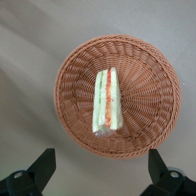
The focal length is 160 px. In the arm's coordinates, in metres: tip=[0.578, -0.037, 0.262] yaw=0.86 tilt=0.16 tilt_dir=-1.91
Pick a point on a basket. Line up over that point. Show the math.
Basket: at (146, 81)
Spot straight below the gripper: (121, 104)
Error right in the image: about 0.057 m
Error up in the image: about 0.045 m
Image right, in the arm's axes = (cos(yaw), sin(yaw)) = (cos(0.86), sin(0.86)) = (0.652, 0.758)
Image up, in the arm's axes = (-sin(yaw), cos(yaw)) = (-0.758, 0.652)
Move = error right * image right + error up * image up = 0.057 * (0.652, 0.758) + 0.045 * (-0.758, 0.652) = (0.003, 0.073) m
Target = tip + move = (0.578, -0.037) + (0.003, 0.073) = (0.581, 0.036) m
Length of the move = sqrt(0.003^2 + 0.073^2) = 0.073 m
Lined up to begin with (within 0.02 m)? 0.073 >= 0.02, so no
